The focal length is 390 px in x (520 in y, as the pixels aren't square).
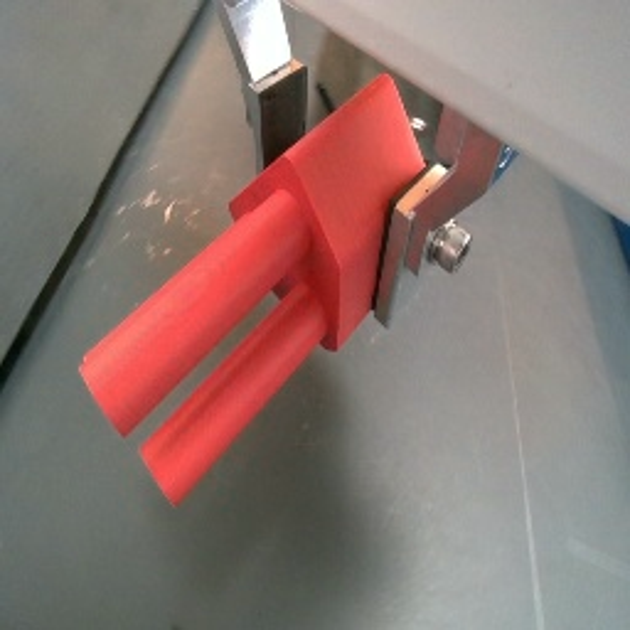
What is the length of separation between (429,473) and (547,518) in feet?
0.181

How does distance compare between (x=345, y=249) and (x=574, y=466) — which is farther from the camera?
(x=574, y=466)

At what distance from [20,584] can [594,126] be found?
0.670ft

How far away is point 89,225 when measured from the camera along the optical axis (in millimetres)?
231

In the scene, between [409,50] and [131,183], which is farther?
[131,183]

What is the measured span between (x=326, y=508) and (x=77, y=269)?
0.168 meters

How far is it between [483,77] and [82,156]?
0.236m

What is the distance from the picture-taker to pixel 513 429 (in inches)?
7.60

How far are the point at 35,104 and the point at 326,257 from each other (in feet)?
0.662

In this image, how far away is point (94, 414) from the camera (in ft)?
0.591

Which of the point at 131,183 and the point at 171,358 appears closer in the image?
the point at 171,358

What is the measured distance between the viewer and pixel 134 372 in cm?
9.3

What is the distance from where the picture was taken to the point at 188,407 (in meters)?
0.113

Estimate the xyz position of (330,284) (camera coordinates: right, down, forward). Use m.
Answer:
(0.007, -0.008, 0.117)

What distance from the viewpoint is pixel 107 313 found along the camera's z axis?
205 mm

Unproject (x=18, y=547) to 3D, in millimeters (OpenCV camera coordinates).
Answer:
(-116, 70, 154)

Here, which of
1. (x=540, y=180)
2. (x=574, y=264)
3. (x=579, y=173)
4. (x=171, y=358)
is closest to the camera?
(x=579, y=173)

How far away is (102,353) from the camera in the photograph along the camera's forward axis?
9.3cm

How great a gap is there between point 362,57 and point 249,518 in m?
0.289

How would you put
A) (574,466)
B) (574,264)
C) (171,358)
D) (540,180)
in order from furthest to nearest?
(540,180) → (574,264) → (574,466) → (171,358)

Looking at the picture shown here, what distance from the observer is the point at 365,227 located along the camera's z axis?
11.3 centimetres

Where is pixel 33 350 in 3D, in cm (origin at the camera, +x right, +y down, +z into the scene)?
(-13.8, 1.3, 19.2)

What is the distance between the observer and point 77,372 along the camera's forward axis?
0.189 m
